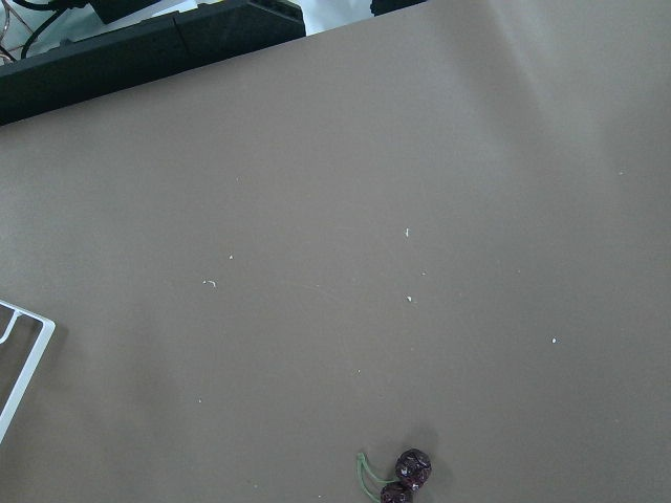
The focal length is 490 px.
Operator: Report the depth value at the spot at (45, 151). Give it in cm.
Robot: 42.0 centimetres.
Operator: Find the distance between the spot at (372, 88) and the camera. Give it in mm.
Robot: 431 millimetres.
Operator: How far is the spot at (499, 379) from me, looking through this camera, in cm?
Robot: 37.7 centimetres.
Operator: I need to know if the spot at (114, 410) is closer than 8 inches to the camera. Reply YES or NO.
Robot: NO.
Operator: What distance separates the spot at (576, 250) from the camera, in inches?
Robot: 15.7 inches.
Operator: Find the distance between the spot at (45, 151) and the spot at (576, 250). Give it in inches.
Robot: 17.9 inches.
